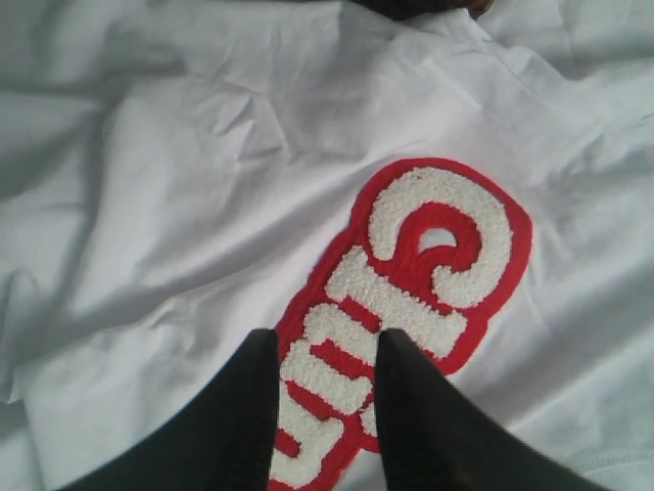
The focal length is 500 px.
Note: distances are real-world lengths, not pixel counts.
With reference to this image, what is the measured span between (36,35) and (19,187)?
0.09 m

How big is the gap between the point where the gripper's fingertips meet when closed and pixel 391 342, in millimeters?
21

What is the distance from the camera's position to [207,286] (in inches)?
9.71

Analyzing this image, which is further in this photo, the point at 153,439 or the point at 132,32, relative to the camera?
the point at 132,32

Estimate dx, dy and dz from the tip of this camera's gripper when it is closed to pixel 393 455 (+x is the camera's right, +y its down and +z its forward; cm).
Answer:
(1.4, 1.3, -2.2)

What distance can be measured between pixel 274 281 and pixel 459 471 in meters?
0.19

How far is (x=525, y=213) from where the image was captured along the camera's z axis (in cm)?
25.4

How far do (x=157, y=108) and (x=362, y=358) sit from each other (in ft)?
0.55

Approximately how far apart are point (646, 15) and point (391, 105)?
13.3cm

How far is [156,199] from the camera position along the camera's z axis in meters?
0.26

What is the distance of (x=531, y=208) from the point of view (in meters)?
0.26

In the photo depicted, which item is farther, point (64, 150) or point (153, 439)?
point (64, 150)

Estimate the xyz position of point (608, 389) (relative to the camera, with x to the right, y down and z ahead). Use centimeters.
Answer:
(13.5, 7.8, 24.2)

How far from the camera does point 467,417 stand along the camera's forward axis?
0.261 feet

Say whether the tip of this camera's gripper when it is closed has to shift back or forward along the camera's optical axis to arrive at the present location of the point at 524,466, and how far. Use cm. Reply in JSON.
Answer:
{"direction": "back", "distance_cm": 5.4}

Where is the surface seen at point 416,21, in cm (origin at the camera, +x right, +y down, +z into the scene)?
(4.8, -10.6, 26.7)

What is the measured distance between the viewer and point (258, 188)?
0.840 feet

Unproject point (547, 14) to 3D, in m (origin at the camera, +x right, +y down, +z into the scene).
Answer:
(0.114, -0.108, 0.262)

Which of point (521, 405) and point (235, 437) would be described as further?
point (521, 405)

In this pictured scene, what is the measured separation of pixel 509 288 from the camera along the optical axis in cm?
25.3

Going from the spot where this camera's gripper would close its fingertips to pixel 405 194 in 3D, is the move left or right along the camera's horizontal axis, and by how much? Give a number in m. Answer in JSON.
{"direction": "right", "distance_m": 0.042}

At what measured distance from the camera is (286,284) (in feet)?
0.82

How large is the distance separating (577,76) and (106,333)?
265 mm

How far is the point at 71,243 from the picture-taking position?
0.830 ft

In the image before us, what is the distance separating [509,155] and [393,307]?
9.7 cm
